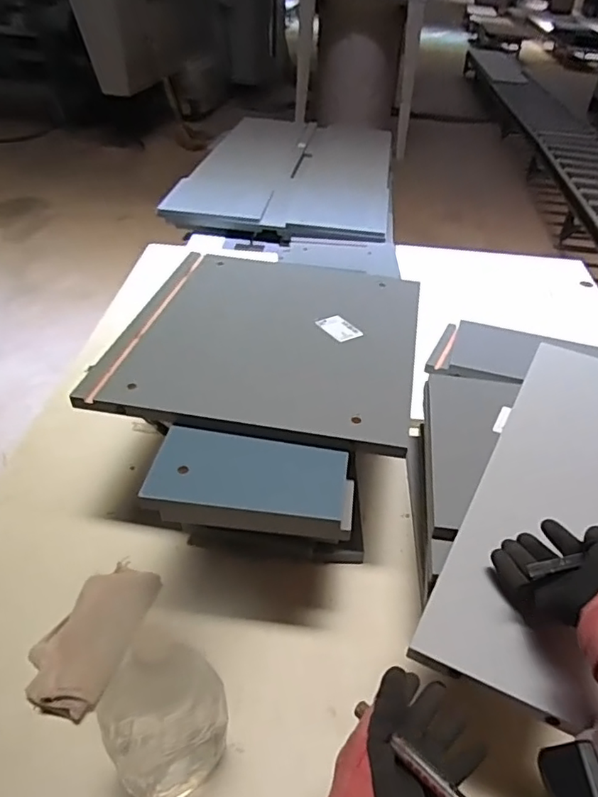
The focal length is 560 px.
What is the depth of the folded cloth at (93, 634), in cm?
59.0
